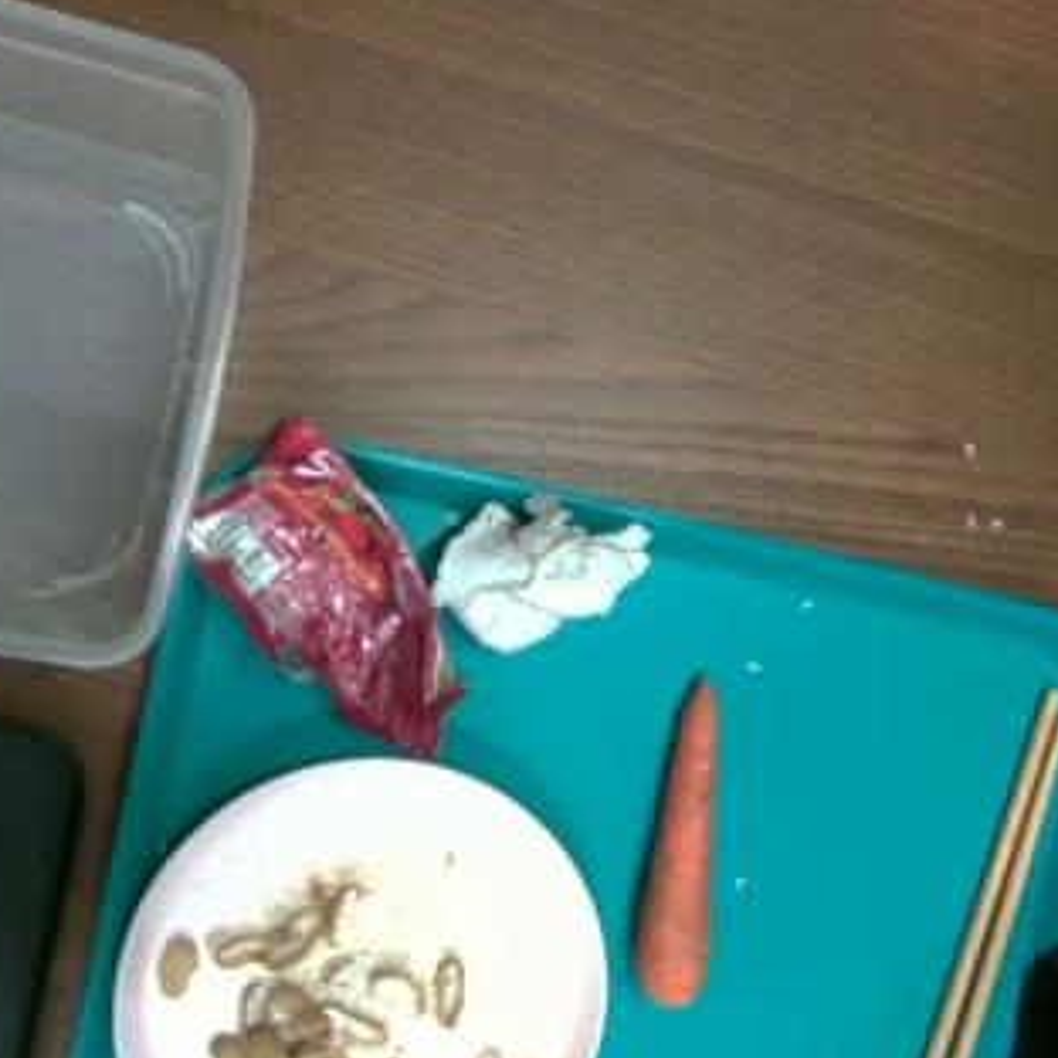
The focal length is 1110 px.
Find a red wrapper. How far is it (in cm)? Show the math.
Location: (300, 554)
Opposite edges: (242, 479), (439, 721)
Size in pixels = sqrt((439 - 242)^2 + (721 - 479)^2) = 312 px
Real size ≈ 11.7 cm
Depth = focal length * real size / size in pixels = 1110 * 11.7 / 312 = 41.6 cm
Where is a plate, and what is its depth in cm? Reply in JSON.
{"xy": [391, 825], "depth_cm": 42.8}
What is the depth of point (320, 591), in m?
0.411
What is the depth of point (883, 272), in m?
0.483
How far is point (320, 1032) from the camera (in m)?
0.419
